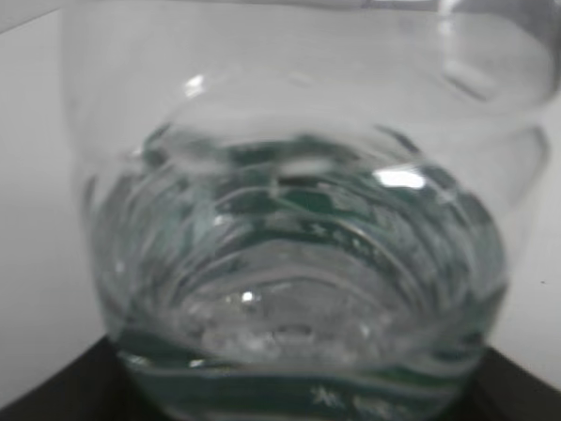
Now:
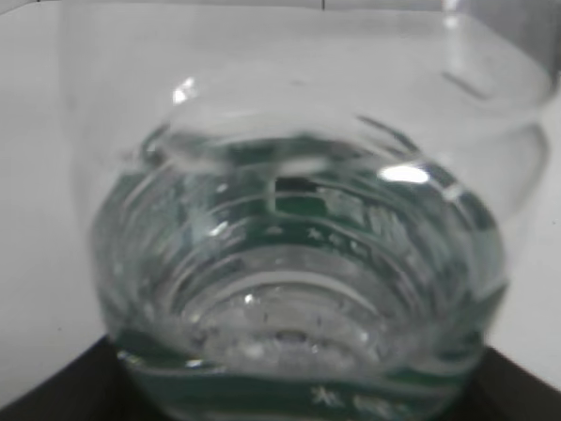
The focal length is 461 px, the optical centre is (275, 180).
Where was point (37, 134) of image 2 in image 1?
[100, 123]
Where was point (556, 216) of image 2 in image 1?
out of view
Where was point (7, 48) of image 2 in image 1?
[65, 43]
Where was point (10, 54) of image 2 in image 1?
[68, 48]
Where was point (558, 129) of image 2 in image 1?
out of view
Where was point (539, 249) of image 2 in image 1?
out of view
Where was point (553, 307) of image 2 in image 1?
out of view
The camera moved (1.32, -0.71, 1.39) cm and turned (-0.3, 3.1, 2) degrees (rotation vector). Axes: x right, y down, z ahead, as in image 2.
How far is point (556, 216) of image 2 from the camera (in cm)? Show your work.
Same point in image 1: out of view, so can't triangulate
Depth ≈ 23.3 cm
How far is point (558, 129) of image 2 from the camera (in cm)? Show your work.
Same point in image 1: out of view, so can't triangulate
Depth ≈ 32.8 cm
